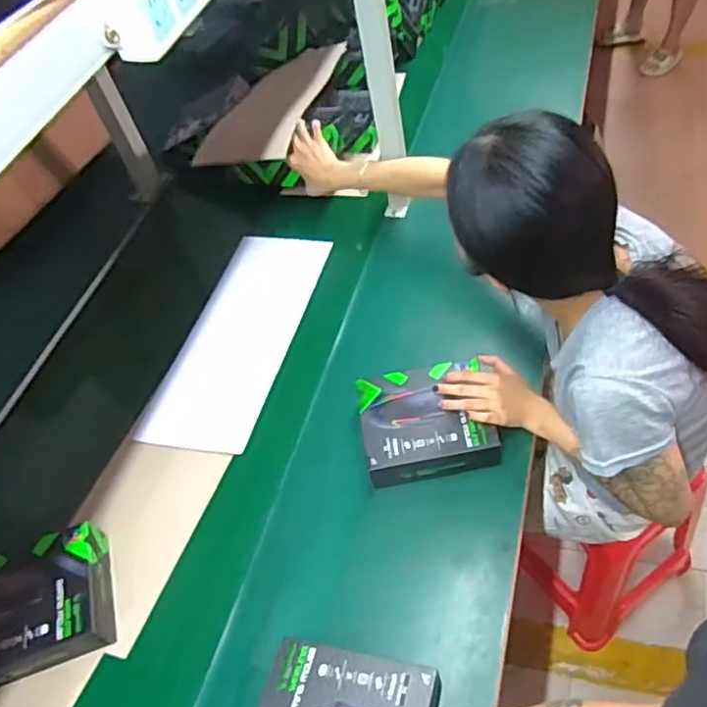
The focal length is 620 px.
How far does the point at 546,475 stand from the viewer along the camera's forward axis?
39.08 inches

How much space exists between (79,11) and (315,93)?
79.3 centimetres

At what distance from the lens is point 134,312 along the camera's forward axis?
143.2 cm

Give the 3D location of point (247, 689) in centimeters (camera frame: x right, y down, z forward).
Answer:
(-12.2, 39.7, 71.1)

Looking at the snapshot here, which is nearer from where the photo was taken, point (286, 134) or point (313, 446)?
point (313, 446)

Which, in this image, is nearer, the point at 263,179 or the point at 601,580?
the point at 601,580

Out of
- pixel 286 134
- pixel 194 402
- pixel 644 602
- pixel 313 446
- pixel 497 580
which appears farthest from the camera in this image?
pixel 644 602

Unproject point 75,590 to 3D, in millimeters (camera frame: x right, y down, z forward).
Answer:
(-341, 300, 796)

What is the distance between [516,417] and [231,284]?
23.00 inches

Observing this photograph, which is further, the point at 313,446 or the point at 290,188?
the point at 290,188

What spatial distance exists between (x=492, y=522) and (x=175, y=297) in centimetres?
92.9

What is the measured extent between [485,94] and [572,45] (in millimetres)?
254

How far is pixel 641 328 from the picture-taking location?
67.8 centimetres

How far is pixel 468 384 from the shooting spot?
0.856 m

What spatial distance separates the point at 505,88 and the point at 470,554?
112.5cm

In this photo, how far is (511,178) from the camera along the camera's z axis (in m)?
0.596

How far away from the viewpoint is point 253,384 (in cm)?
103.5

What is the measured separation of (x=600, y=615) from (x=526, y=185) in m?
0.978

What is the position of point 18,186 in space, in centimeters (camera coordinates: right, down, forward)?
(-60.3, -29.5, 126.6)

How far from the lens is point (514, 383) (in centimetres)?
84.2

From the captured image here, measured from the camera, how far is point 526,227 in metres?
0.598

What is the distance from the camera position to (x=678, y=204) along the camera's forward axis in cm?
216.9

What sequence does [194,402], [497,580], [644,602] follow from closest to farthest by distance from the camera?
1. [497,580]
2. [194,402]
3. [644,602]
